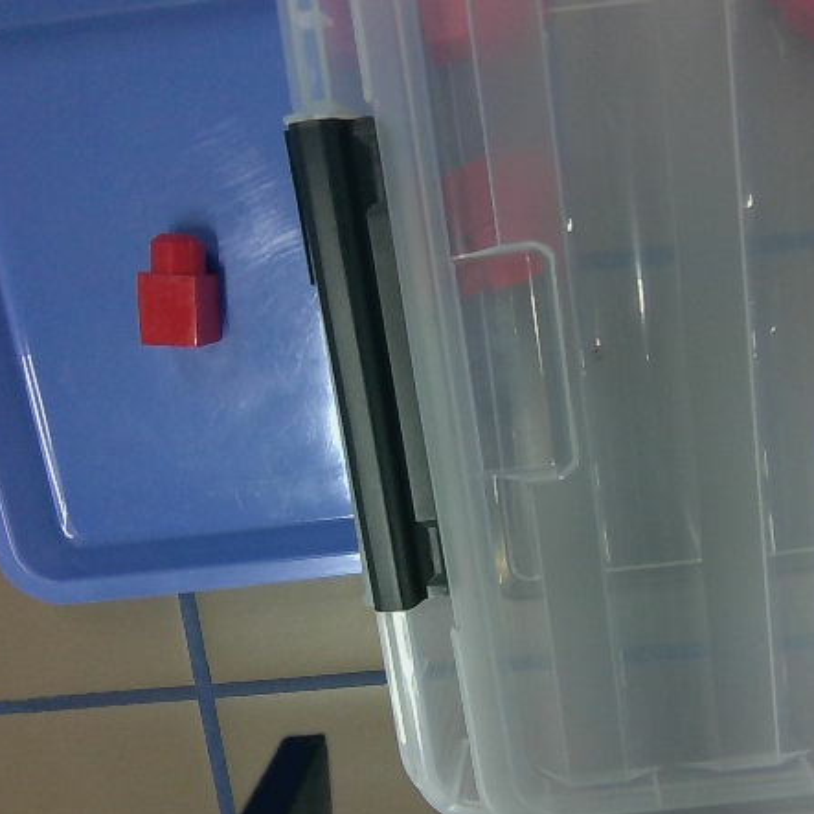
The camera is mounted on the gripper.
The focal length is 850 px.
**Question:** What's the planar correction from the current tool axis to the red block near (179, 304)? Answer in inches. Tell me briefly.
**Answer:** You'd move 7.5 inches left and 3.8 inches up.

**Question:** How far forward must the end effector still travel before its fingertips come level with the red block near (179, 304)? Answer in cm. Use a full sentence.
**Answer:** Projected onto the approach axis, the distance from the fingertips to the red block near (179, 304) comes to 29.4 centimeters.

